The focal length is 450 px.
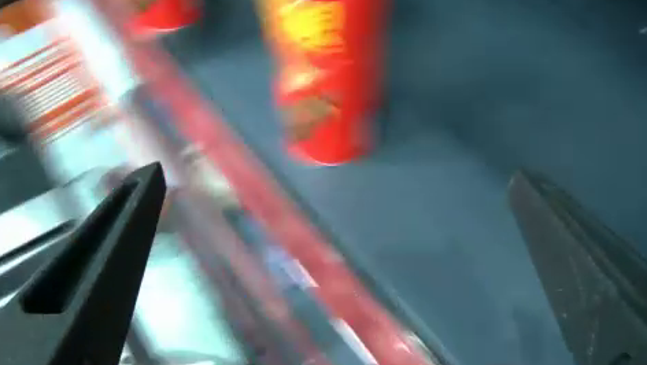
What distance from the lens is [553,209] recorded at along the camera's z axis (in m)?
0.102

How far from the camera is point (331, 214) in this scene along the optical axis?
0.316 metres

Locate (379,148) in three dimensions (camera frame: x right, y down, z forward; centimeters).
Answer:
(4.2, -2.6, 34.9)

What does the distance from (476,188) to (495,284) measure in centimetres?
7.3

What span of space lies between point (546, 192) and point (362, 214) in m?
0.211

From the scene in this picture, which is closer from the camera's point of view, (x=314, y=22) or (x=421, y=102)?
(x=314, y=22)

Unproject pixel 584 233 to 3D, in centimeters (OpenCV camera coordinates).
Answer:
(5.4, 1.1, 9.4)

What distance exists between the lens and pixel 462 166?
13.27 inches

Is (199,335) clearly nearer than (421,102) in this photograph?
No

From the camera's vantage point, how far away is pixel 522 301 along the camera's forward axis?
279 millimetres

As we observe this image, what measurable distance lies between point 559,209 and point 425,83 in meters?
0.300

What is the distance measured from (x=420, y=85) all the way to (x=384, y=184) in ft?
0.349

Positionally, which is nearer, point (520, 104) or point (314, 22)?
point (314, 22)

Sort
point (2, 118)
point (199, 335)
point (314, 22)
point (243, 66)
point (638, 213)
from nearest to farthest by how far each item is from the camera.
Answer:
point (314, 22), point (638, 213), point (243, 66), point (2, 118), point (199, 335)

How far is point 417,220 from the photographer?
0.313 m

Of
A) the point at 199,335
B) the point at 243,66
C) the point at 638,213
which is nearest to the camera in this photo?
the point at 638,213

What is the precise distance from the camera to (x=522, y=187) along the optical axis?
11.5 centimetres

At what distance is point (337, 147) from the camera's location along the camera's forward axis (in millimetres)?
324

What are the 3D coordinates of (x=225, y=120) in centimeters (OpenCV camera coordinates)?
(-8.2, -5.2, 37.2)

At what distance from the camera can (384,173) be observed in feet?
1.101

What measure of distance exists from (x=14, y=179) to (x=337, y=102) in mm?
393

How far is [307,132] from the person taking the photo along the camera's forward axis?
315mm

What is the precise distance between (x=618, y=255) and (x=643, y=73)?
0.373m
